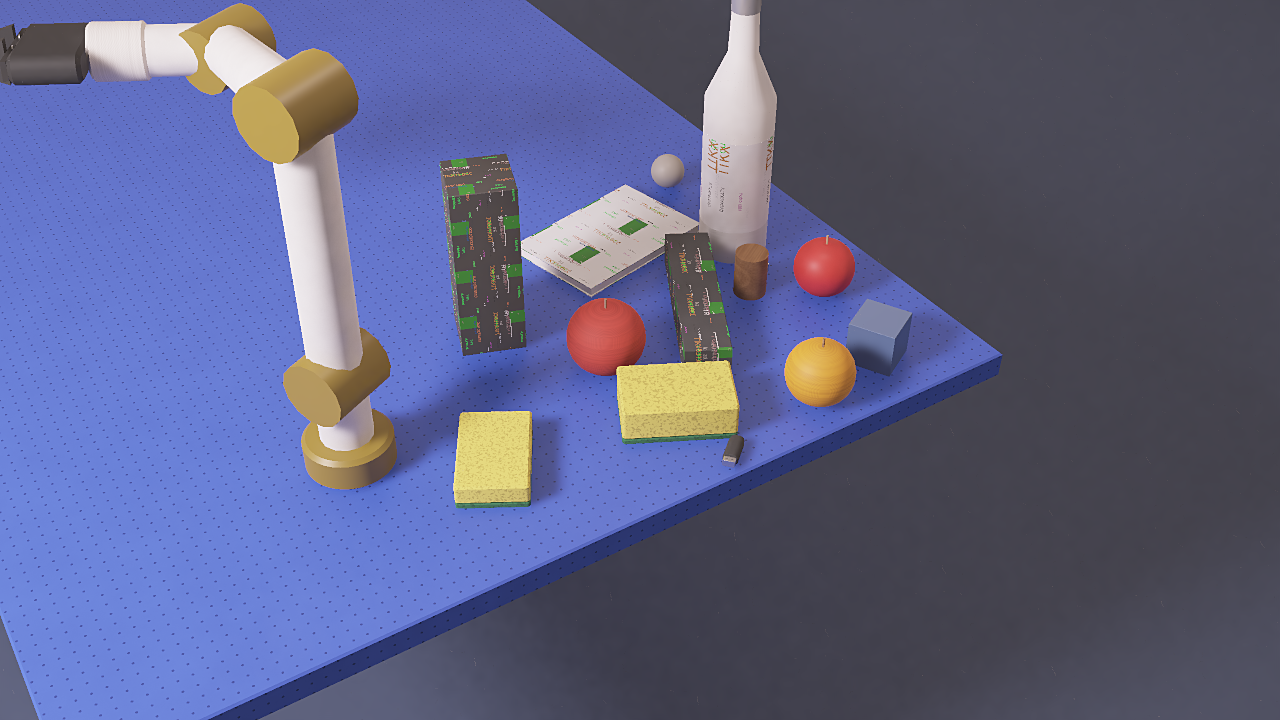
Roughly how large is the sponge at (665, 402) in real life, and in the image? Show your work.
Real size ≈ 11.2 cm
Edges: (618, 405), (737, 398)
Size in pixels = √((737 - 618)² + (405 - 398)²) = 119 px
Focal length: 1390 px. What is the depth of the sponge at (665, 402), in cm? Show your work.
Depth = focal length · real size / size in pixels = 1390 · 11.2 / 119 = 130.8 cm
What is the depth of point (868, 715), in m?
1.853
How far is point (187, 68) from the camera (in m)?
1.301
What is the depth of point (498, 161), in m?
1.338
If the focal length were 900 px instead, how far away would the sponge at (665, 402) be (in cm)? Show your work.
Depth = focal length · real size / size in pixels = 900 · 11.2 / 119 = 84.7 cm
